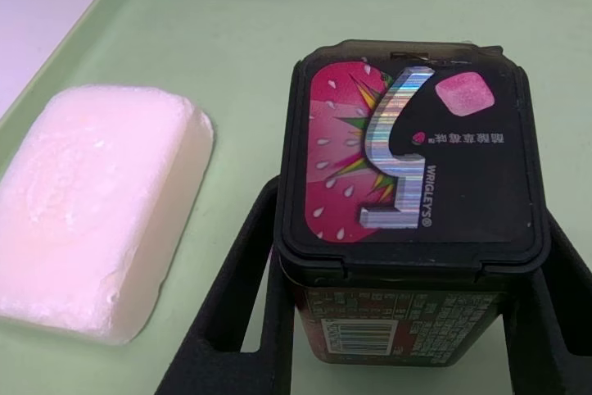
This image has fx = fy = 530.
What's the distance from my viewpoint to the small black packet near (410, 159)?
9.6 centimetres.

Determine the physical width of the white soap bar near (87, 208).
6.3 centimetres.

Depth of the white soap bar near (87, 208) from the viewer?
16.4 centimetres.

